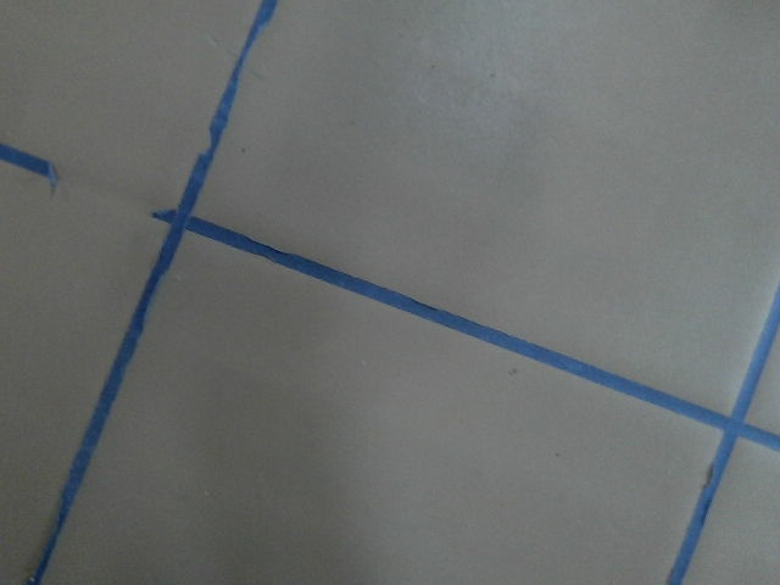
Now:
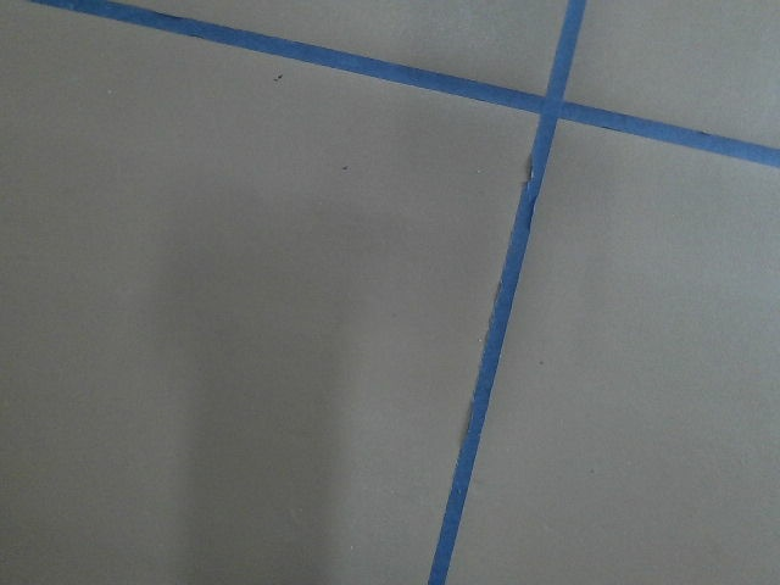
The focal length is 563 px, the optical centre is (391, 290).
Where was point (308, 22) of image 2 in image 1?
[544, 327]
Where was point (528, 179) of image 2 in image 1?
[707, 484]
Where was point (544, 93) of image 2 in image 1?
[729, 413]
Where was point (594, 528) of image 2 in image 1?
out of view
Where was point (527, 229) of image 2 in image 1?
[700, 525]
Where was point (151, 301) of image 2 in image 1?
[369, 550]
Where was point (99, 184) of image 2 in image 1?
[339, 440]
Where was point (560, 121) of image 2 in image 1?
[739, 439]
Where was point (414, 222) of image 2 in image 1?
[609, 508]
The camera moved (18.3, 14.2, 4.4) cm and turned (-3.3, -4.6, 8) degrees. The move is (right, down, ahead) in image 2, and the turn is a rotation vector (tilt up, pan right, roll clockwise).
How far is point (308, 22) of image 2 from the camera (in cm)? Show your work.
Same point in image 1: (544, 327)
Lens distortion: small
Corrected for the turn = (544, 327) rotated by (3.3, 4.6, -8) degrees = (595, 270)
Disparity in x = 595 - 308 = 287 px
Pixels from centre = 595 - 391 = 204 px
Depth = (focal length * move right - pixels from centre * move ahead) / disparity = (563 * 18.3 - 204 * 4.4) / 287 = (10302.9 - 897.6) / 287 = 9405.3 / 287 = 32.8 cm
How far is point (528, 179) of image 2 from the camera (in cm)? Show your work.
Same point in image 1: (707, 484)
Lens distortion: small
Corrected for the turn = (707, 484) rotated by (3.3, 4.6, -8) degrees = (787, 407)
Disparity in x = 787 - 528 = 259 px
Pixels from centre = 787 - 391 = 396 px
Depth = (focal length * move right - pixels from centre * move ahead) / disparity = (563 * 18.3 - 396 * 4.4) / 259 = (10302.9 - 1742.4) / 259 = 8560.5 / 259 = 33.1 cm
